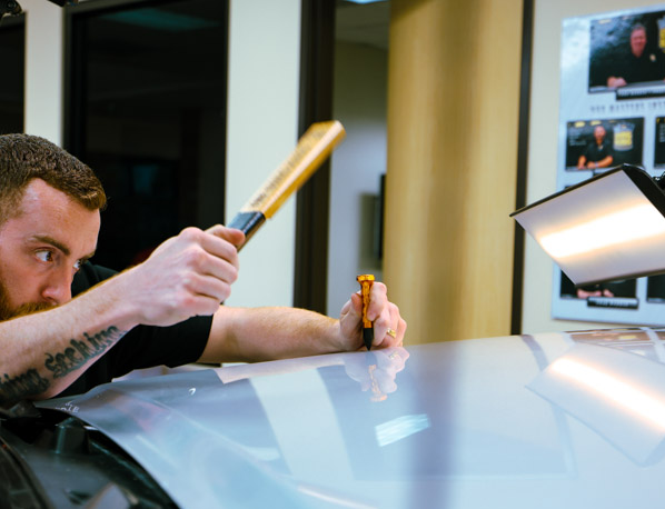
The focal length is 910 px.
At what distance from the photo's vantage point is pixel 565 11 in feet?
9.48

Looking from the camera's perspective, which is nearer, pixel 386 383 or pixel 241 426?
pixel 241 426

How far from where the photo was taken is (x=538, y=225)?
1088mm

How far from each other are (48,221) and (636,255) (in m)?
0.84

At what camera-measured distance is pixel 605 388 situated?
1.89ft

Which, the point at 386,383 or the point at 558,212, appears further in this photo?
the point at 558,212

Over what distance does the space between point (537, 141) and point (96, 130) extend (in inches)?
170

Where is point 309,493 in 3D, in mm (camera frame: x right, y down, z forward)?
(-9, 98, 366)

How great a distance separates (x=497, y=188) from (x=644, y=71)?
696mm

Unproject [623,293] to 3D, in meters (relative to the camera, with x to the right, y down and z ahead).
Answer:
(0.87, 0.12, 2.78)

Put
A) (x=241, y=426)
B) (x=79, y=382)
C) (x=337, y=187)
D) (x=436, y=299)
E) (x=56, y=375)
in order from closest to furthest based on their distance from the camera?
(x=241, y=426), (x=56, y=375), (x=79, y=382), (x=436, y=299), (x=337, y=187)

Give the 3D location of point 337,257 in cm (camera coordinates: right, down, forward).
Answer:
(3, 2, 647)

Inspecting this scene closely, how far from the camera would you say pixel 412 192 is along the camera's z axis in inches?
144

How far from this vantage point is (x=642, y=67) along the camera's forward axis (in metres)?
2.75

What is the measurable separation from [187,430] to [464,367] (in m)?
0.25

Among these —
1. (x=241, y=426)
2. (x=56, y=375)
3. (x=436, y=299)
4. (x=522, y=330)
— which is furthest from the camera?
(x=436, y=299)

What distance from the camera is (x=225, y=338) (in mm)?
1689

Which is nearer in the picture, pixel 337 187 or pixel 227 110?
pixel 227 110

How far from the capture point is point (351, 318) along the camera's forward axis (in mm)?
1242

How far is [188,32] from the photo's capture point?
6.00 meters

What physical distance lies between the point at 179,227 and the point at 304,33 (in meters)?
1.82

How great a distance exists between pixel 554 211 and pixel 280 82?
2690 millimetres

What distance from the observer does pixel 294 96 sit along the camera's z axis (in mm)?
3575
